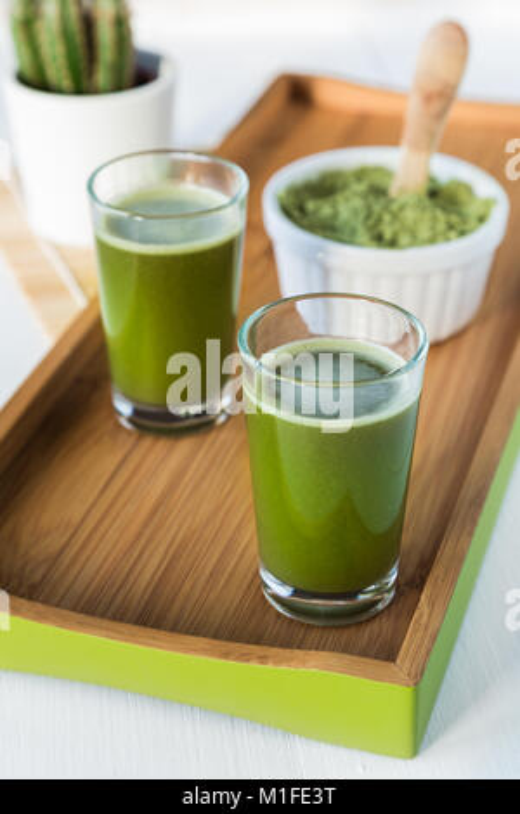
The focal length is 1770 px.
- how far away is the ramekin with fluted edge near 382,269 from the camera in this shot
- approximately 66.3 centimetres
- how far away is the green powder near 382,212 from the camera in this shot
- approximately 67.7 centimetres
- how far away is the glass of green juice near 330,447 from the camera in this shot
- approximately 53.0 centimetres
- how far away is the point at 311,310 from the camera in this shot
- approximately 55.8 centimetres
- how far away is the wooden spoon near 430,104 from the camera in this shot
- approximately 67.3 centimetres
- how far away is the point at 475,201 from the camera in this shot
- approximately 69.5 centimetres
